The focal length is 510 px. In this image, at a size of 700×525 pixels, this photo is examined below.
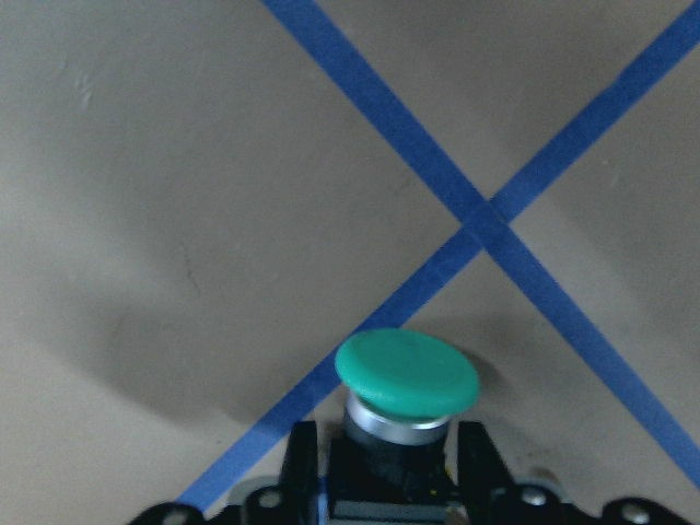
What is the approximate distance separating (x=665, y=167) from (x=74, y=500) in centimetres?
21.2

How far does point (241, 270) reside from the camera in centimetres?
14.7

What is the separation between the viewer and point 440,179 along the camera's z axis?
0.483 ft

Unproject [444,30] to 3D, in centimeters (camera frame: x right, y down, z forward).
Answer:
(2.4, -6.3, 13.7)

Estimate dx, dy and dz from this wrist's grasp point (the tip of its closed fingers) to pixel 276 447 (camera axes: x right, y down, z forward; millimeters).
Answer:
(-37, 1, 3)

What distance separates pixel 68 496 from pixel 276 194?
0.116 meters

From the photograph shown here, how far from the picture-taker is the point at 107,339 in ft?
0.484

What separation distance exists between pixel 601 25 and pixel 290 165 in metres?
0.096

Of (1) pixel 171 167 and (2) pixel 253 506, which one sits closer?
(2) pixel 253 506

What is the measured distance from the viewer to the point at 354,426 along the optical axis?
0.144m

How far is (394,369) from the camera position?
0.465ft

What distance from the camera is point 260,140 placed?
13.9 centimetres

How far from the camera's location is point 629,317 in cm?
16.7

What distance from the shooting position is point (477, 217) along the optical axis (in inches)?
5.97

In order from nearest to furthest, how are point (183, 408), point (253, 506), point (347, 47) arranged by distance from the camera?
1. point (253, 506)
2. point (347, 47)
3. point (183, 408)

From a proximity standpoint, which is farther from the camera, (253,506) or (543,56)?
(543,56)

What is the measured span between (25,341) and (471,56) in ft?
0.492

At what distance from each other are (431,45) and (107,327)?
4.78 inches

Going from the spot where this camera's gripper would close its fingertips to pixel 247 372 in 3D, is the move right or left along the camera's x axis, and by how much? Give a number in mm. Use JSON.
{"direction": "left", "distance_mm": 45}

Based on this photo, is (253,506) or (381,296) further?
(381,296)

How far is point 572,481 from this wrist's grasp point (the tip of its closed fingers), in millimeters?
73

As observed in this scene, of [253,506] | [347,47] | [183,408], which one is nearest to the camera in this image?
[253,506]

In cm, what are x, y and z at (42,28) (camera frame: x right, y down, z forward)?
(-7.8, -5.8, 12.6)

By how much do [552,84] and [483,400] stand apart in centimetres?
10.1

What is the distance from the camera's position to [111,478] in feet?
0.521

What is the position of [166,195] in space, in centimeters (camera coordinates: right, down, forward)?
(-5.2, -1.8, 13.9)

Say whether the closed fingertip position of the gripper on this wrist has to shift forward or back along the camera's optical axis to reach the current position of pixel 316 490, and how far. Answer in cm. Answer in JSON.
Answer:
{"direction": "back", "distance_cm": 1.8}
